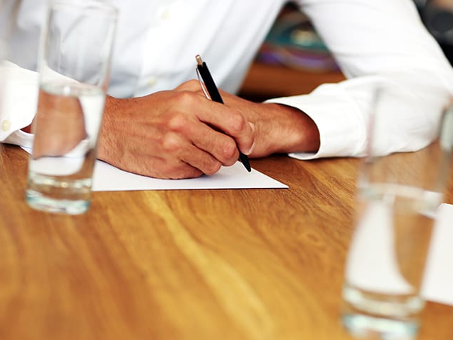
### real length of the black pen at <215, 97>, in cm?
around 12.2 centimetres

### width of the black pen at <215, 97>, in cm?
I'd estimate 1.0 centimetres.

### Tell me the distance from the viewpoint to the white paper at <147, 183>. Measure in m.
Close to 1.093 metres.

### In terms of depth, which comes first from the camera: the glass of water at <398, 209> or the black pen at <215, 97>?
The glass of water is in front.

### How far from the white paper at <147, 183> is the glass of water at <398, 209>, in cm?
I get 32.1 centimetres.

